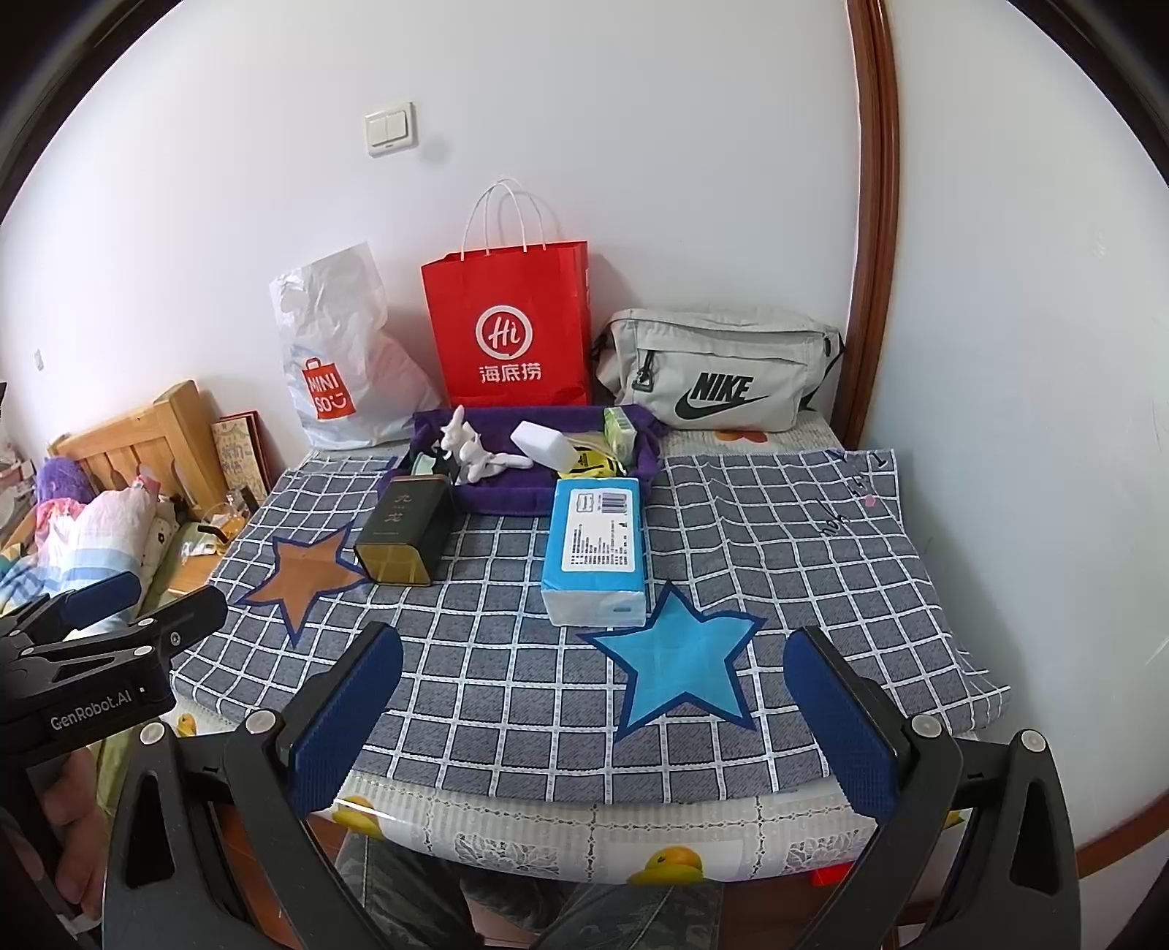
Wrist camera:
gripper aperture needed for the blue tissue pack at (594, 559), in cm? Approximately 8.8 centimeters.
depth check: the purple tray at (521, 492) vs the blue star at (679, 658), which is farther My answer is the purple tray.
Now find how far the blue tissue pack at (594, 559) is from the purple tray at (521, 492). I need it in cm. Straight line: 15.6 centimeters.
